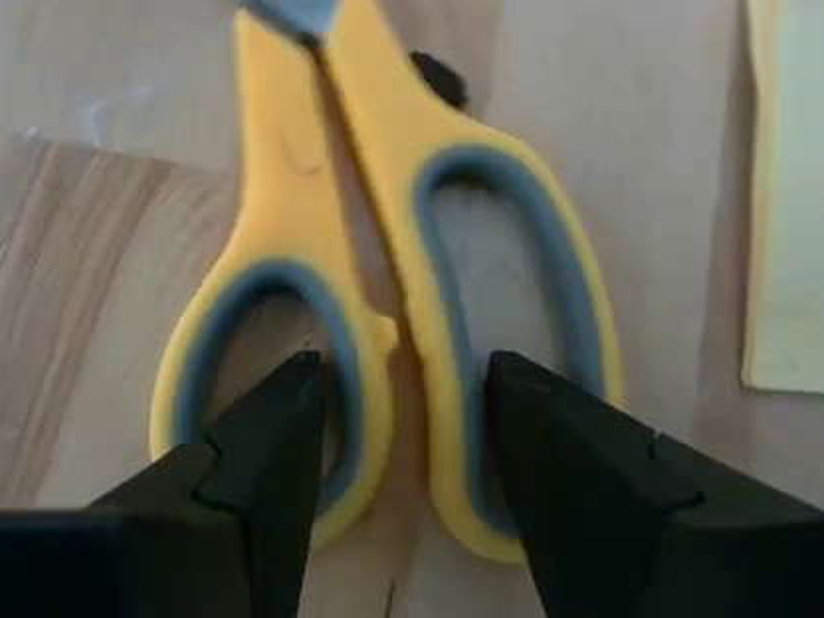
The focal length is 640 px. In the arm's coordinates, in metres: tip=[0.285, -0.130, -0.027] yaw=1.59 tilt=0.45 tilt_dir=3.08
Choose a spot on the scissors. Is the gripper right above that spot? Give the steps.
Scissors: at (432, 302)
Spot straight below the gripper: (409, 375)
Gap right in the picture ~ 0.001 m
Gap up in the picture ~ 0.012 m
Picture right, in the arm's axes = (cos(yaw), sin(yaw)) = (cos(1.59), sin(1.59)) = (-0.019, 1.000)
Picture up, in the arm's axes = (-sin(yaw), cos(yaw)) = (-1.000, -0.019)
Move = gap right * picture right + gap up * picture up = 0.001 * (-0.019, 1.000) + 0.012 * (-1.000, -0.019) = (-0.012, 0.001) m
Target = tip + move = (0.285, -0.130) + (-0.012, 0.001) = (0.273, -0.129) m
Distance to move = sqrt((-0.012)**2 + 0.001**2) = 0.012 m
Lined up (within 0.02 m)? 0.012 < 0.02, so yes
